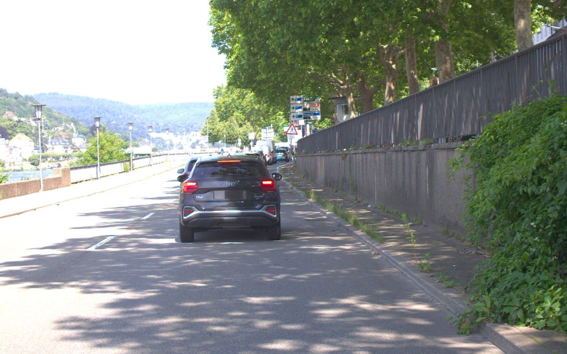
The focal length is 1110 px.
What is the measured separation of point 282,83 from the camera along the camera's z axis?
72162 mm

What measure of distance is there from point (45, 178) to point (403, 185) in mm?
32045

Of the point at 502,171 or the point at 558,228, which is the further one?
the point at 502,171

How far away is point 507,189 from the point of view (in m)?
10.1

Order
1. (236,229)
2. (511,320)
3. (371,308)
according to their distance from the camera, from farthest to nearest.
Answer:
1. (236,229)
2. (371,308)
3. (511,320)

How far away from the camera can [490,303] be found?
32.6 ft

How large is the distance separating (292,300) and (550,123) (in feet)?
10.6

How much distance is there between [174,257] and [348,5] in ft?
54.4

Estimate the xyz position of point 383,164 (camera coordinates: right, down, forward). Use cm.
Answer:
(248, -32, 2761)

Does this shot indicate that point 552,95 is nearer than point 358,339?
No

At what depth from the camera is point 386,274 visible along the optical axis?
45.5ft

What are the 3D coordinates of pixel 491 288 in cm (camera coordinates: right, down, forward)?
(193, 102, 1034)

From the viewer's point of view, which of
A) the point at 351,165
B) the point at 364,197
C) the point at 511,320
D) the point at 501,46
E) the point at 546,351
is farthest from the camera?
the point at 501,46

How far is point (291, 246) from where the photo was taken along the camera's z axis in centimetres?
1853

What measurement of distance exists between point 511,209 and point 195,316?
10.5ft

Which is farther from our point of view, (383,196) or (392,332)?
(383,196)

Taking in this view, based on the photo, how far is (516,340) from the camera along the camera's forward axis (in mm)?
8374

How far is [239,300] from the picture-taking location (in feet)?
38.5

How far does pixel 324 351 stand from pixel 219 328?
1535mm

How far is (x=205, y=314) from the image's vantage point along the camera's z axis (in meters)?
10.8

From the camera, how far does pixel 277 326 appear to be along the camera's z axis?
994 centimetres

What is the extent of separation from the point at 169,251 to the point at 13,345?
29.5 ft

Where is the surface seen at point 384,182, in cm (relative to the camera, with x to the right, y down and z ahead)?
(249, 13, 2760)
